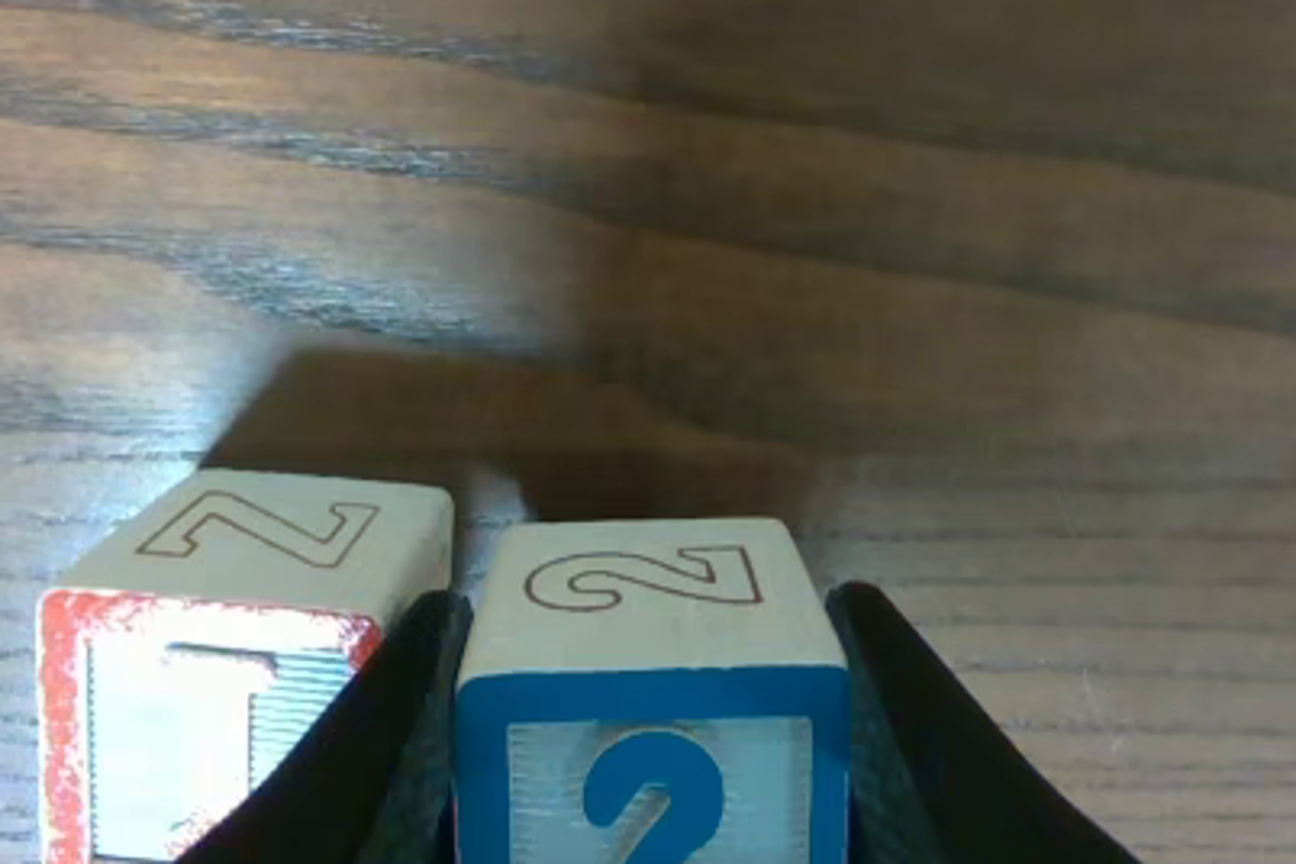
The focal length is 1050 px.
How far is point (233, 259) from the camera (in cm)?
11.3
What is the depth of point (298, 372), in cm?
11.5
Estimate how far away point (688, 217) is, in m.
0.111
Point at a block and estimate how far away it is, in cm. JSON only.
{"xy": [649, 723], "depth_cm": 7.6}
